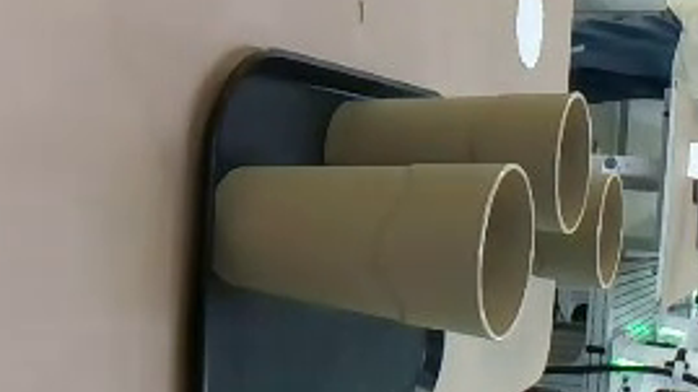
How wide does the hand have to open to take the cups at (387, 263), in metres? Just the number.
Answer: 0.074
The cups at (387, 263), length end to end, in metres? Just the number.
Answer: 0.167
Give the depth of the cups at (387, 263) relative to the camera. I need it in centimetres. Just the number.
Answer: 43.7
